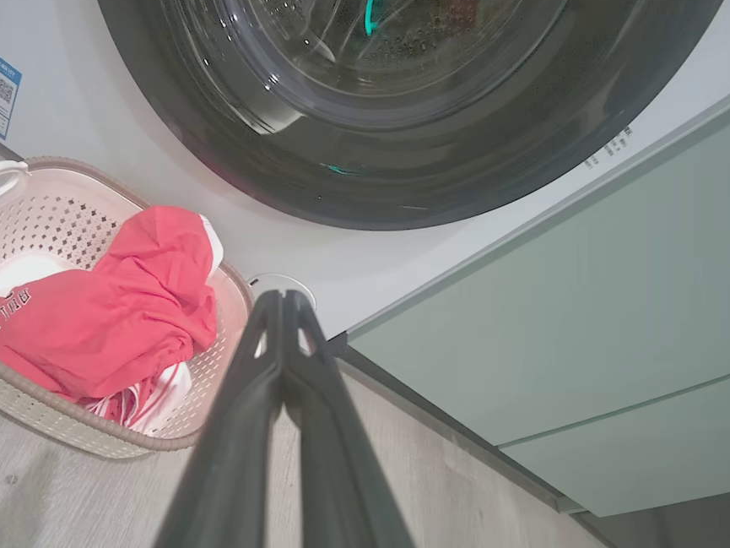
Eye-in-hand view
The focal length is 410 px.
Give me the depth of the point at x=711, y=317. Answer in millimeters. Roughly 617 millimeters.
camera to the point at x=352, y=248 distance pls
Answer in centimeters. It's 55 centimeters away.
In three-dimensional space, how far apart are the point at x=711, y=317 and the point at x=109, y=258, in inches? Just about 31 inches.
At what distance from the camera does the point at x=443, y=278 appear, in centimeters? Its depth is about 61 centimeters.
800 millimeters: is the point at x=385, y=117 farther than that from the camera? No.
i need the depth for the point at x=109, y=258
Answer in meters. Roughly 0.44 meters from the viewpoint.
